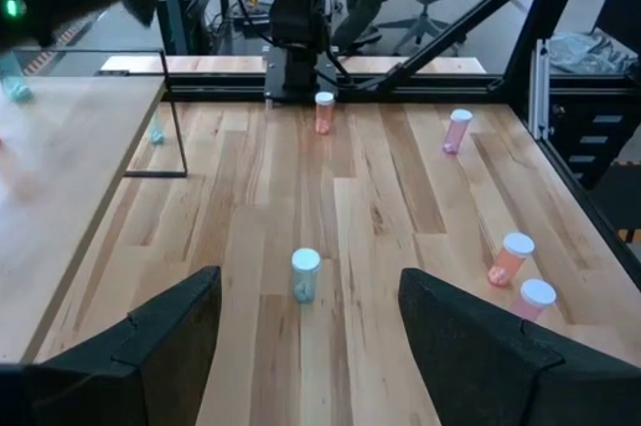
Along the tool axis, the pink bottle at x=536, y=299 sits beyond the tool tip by 0.20m.
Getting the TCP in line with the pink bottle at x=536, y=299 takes 0.21m right and 0.13m down.
